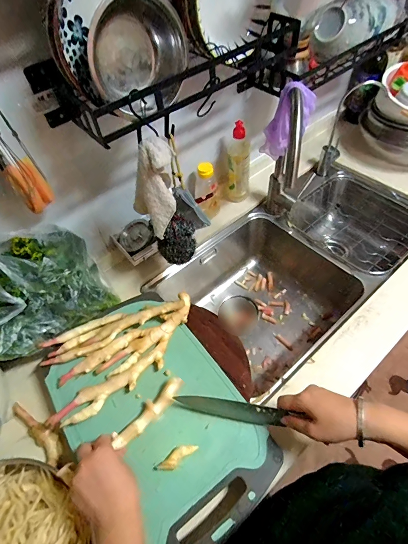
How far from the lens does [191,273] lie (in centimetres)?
97.5

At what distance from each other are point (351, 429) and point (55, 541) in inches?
16.87

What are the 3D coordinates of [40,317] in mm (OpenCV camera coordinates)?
(-310, 86, 597)

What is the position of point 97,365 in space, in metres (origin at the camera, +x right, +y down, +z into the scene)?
(-0.198, 0.173, 0.581)

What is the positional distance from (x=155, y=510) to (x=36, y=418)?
11.27 inches

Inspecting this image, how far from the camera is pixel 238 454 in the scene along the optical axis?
1.613 feet

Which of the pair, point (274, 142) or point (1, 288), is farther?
point (274, 142)

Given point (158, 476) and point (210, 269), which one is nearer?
point (158, 476)

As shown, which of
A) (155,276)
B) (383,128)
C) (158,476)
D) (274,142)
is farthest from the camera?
(383,128)

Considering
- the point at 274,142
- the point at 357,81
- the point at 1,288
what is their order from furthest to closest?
the point at 357,81, the point at 274,142, the point at 1,288

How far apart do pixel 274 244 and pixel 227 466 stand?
63.0 centimetres

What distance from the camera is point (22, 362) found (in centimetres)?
64.5

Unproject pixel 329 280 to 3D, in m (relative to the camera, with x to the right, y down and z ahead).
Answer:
(0.377, 0.027, 0.946)

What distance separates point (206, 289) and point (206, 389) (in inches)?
18.24

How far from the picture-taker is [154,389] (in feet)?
1.826

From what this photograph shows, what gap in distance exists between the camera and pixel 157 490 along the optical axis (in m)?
0.465

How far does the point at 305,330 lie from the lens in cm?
87.1

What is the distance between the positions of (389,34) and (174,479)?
1088mm

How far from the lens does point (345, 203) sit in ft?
3.211

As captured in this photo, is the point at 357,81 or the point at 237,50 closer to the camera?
the point at 237,50

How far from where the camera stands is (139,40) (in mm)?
459

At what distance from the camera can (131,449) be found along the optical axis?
19.09 inches

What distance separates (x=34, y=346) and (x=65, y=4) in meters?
0.528
